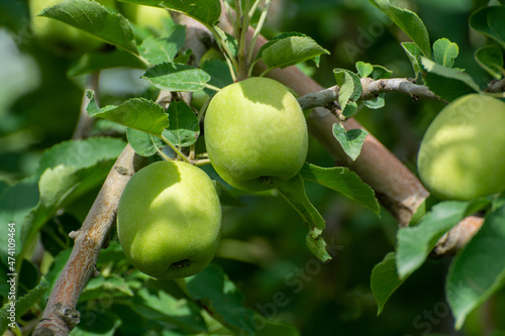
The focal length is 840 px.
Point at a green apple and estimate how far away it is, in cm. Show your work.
Pixel: (170, 220)
Edge pixels: (167, 278), (171, 161)
Size in pixels = sqrt((171 - 167)**2 + (278 - 161)**2) = 117 px
True size ~ 7.0 cm
Distance from the camera = focal length * true size / size in pixels = 840 * 7.0 / 117 = 50.3 cm
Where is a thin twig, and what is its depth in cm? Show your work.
Pixel: (368, 92)
Edge pixels: (298, 99), (425, 86)
Size in pixels = sqrt((425 - 298)**2 + (99 - 86)**2) = 128 px
True size ~ 7.7 cm
Distance from the camera = focal length * true size / size in pixels = 840 * 7.7 / 128 = 50.5 cm
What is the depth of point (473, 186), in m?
0.45
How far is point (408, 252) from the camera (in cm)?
40.8
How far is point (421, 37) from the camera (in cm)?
50.4
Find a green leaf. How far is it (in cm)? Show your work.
Pixel: (69, 178)
Edge pixels: (18, 248), (106, 138)
Size in pixels = sqrt((106 - 18)**2 + (248 - 138)**2) = 141 px
True size ~ 10.3 cm
Distance from the camera = focal length * true size / size in pixels = 840 * 10.3 / 141 = 61.4 cm
